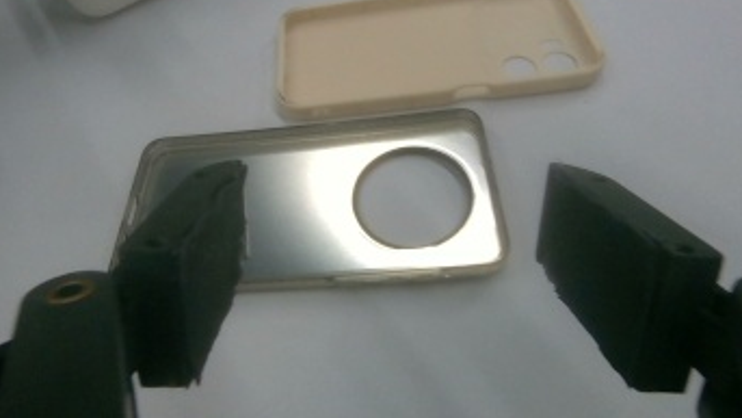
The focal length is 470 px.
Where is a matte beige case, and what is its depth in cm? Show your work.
Position in the image: (435, 46)
Edge pixels: (279, 67), (591, 28)
Span in the image = √((591 − 279)² + (67 − 28)²) = 314 px
Actual span ≈ 17.0 cm
Depth = focal length × actual span / span in the image = 470 × 17.0 / 314 = 25.4 cm
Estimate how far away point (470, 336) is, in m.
0.175
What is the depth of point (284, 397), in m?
0.170
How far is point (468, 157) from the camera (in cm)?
22.0
